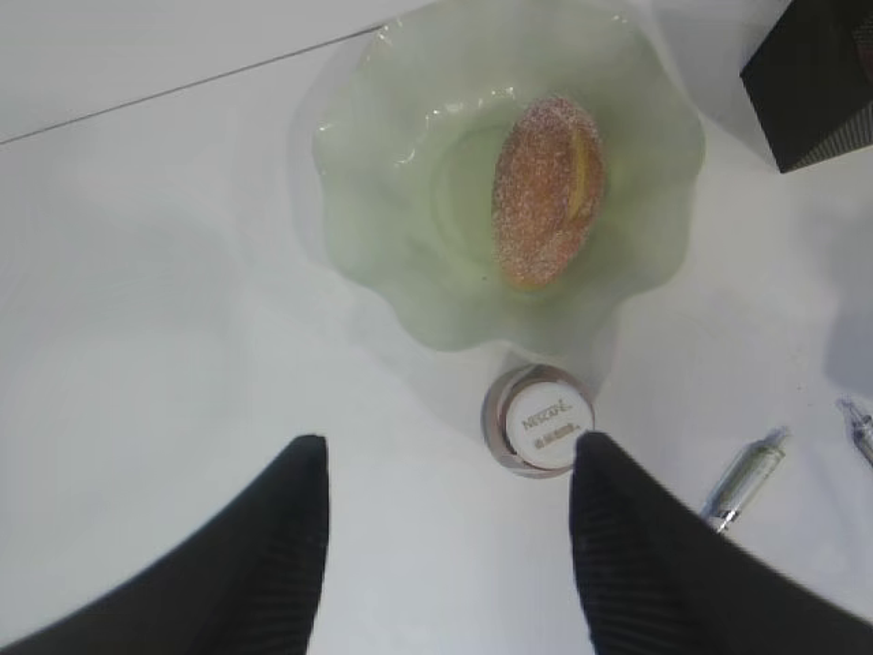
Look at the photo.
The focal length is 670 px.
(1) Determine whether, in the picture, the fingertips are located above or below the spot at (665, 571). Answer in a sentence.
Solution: In the picture, the fingertips are above the spot at (665, 571).
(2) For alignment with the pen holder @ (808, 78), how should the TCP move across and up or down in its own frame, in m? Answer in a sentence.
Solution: The in-plane displacement between the gripper axis and the pen holder amounts to 0.193 m to the right and 0.056 m up.
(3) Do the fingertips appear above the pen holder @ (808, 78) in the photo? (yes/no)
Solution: No.
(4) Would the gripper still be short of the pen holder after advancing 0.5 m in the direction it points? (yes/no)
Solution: No.
